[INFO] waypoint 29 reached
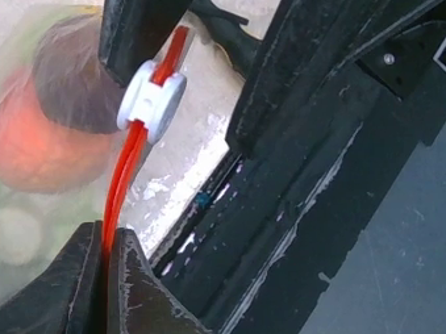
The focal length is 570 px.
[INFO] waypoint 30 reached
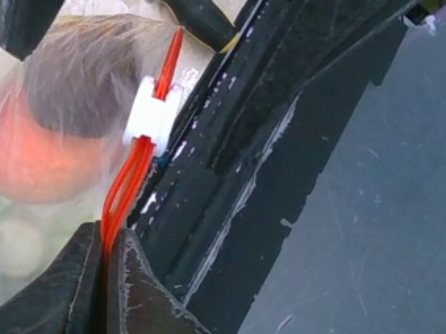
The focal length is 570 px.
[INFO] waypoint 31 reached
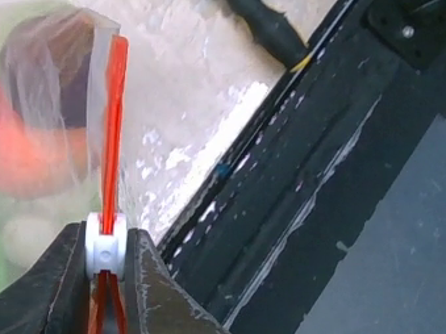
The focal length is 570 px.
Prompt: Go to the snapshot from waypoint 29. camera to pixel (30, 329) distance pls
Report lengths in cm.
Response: around 7.8 centimetres

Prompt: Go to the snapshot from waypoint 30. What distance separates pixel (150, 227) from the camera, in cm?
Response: around 41.1 centimetres

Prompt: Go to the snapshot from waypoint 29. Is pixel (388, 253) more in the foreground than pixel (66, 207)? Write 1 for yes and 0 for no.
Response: 0

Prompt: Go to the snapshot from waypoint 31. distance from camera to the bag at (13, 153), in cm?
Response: around 36.5 centimetres

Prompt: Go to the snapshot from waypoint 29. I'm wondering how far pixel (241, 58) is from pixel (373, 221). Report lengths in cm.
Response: around 16.9 centimetres

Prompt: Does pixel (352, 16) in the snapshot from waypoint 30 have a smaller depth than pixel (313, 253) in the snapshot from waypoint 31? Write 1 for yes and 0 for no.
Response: 1

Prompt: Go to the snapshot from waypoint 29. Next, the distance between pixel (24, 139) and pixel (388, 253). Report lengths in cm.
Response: around 29.8 centimetres

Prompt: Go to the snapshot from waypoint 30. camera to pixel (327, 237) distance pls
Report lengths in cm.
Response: around 47.3 centimetres

